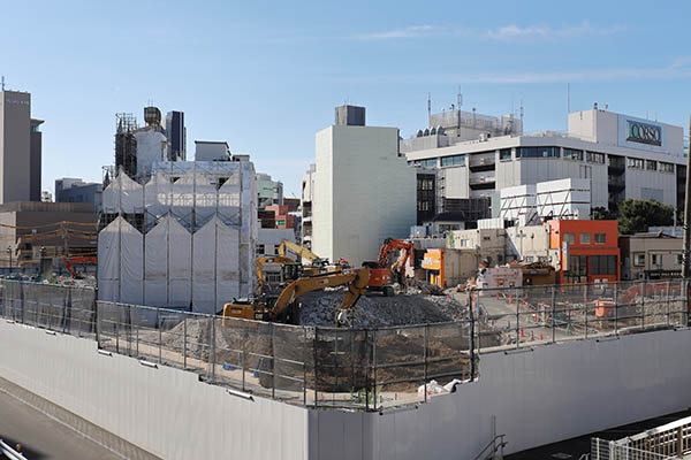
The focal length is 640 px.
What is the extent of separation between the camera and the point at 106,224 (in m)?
41.9

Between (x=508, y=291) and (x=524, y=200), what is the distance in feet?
163

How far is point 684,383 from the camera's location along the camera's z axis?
23.5 metres

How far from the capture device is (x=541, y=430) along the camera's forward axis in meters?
19.0

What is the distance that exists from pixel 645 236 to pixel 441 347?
4636 centimetres

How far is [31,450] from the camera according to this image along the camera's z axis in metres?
19.5

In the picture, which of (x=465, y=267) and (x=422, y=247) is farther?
(x=422, y=247)

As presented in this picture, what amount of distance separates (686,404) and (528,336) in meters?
8.59

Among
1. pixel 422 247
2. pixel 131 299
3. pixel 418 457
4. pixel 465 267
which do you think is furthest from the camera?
pixel 422 247

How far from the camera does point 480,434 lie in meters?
16.8

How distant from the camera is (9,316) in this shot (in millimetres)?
30781

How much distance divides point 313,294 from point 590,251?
22564 millimetres

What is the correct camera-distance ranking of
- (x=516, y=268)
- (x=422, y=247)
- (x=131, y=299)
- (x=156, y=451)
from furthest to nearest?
(x=422, y=247) → (x=516, y=268) → (x=131, y=299) → (x=156, y=451)

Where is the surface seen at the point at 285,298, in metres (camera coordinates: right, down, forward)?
(-3.00, 3.39, 31.59)

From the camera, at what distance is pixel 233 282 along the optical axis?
1606 inches

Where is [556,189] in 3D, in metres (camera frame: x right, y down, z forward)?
(20.98, -4.06, 63.31)

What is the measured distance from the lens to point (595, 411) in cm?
2058

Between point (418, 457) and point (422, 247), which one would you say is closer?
point (418, 457)

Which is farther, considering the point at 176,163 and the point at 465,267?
the point at 465,267

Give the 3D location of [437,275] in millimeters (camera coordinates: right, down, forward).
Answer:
(8206, 4077, 57156)

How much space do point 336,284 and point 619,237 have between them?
105 feet

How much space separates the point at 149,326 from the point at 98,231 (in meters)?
24.4

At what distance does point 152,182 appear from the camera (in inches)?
1617
